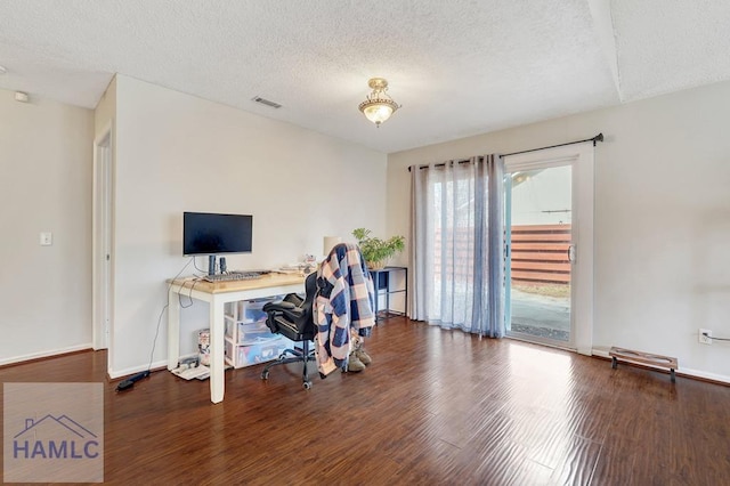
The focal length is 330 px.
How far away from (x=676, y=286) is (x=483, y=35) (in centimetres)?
275

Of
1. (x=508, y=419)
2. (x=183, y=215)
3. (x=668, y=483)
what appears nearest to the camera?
(x=668, y=483)

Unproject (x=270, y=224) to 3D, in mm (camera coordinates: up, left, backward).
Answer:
(212, 1059, -3744)

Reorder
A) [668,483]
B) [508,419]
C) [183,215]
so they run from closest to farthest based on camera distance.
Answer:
[668,483], [508,419], [183,215]

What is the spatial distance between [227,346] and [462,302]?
283 centimetres

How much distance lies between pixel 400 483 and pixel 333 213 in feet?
10.8

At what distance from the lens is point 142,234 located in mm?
2834

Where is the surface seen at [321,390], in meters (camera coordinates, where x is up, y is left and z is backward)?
(-1.14, 0.34, -2.57)

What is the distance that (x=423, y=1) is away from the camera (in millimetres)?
1877

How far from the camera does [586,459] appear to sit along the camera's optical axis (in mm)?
1793

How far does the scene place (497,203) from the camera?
3980 mm

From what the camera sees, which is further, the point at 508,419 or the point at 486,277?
the point at 486,277

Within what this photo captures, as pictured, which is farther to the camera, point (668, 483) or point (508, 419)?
point (508, 419)

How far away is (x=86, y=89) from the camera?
300 centimetres

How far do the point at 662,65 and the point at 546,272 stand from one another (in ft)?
6.91

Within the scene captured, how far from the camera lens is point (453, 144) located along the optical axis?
452cm

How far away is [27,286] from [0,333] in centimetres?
43

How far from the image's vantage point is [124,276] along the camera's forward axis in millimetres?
2762

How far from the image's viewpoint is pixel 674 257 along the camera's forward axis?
2955 millimetres

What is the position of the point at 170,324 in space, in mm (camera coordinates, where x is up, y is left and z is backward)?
(-717, 1711, -2926)

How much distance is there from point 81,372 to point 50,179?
184 centimetres

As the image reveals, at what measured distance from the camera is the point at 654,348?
305 centimetres

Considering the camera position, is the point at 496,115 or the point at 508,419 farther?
the point at 496,115
